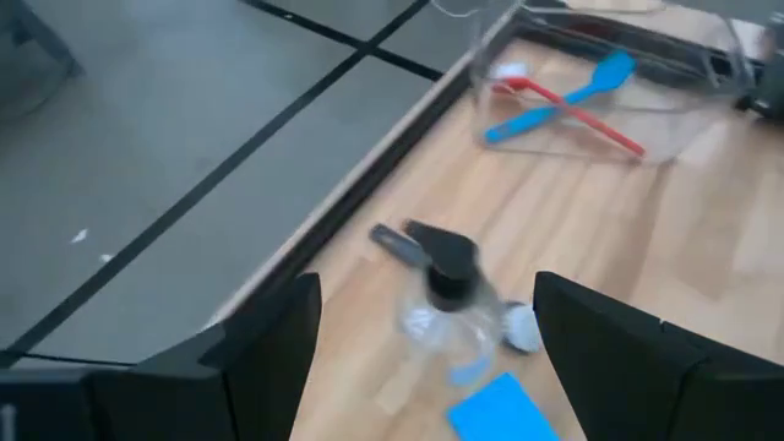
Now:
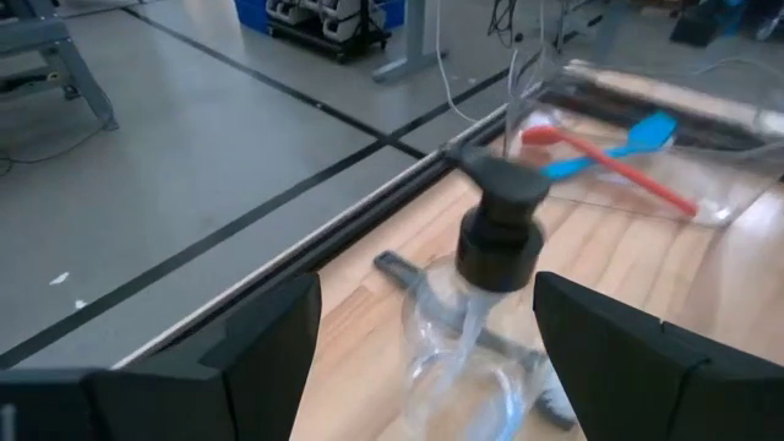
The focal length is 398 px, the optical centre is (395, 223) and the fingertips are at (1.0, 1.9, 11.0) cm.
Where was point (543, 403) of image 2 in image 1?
[505, 341]
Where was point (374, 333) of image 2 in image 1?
[377, 296]
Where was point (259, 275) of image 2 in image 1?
[266, 264]
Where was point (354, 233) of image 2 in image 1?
[345, 213]
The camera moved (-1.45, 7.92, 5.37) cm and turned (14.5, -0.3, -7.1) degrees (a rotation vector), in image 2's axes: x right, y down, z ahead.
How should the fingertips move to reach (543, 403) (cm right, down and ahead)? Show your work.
Match in image 1: (505, 341)
Lens distortion: small
Corrected for the turn = (505, 341) rotated by (-14.5, 0.3, 7.1) degrees = (497, 478)
Parallax in y = 478 − 403 = 75 px
Pixels from centre = 478 − 223 = 255 px
Depth = (focal length × move down − pixels from centre × move ahead) / parallax = (398 × 7.92 − 255 × 5.37) / 75 = (3152.16 − 1369.35) / 75 = 1782.81 / 75 = 23.8 cm
Right of the camera = (x − centre x) × depth / focal length = (543 − 395) × 23.8 / 398 = 8.9 cm
Down from the camera = (y − centre y) × depth / focal length = (403 − 223) × 23.8 / 398 = 10.8 cm
Offset = (right, down, depth) − fingertips = (8.9, 10.8, 23.8) − (1.0, 1.9, 11.0) = (7.9, 8.9, 12.8) cm
Between the fingers? no
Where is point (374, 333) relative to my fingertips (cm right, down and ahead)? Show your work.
Match in image 1: (377, 296)
Lens distortion: small
Corrected for the turn = (377, 296) rotated by (-14.5, 0.3, 7.1) degrees = (361, 404)
Parallax in y = 404 − 333 = 71 px
Pixels from centre = 404 − 223 = 181 px
Depth = (focal length × move down − pixels from centre × move ahead) / parallax = (398 × 7.92 − 181 × 5.37) / 71 = (3152.16 − 971.97) / 71 = 2180.19 / 71 = 30.7 cm
Right of the camera = (x − centre x) × depth / focal length = (374 − 395) × 30.7 / 398 = -1.6 cm
Down from the camera = (y − centre y) × depth / focal length = (333 − 223) × 30.7 / 398 = 8.5 cm
Offset = (right, down, depth) − fingertips = (-1.6, 8.5, 30.7) − (1.0, 1.9, 11.0) = (-2.6, 6.6, 19.7) cm
Between the fingers? no
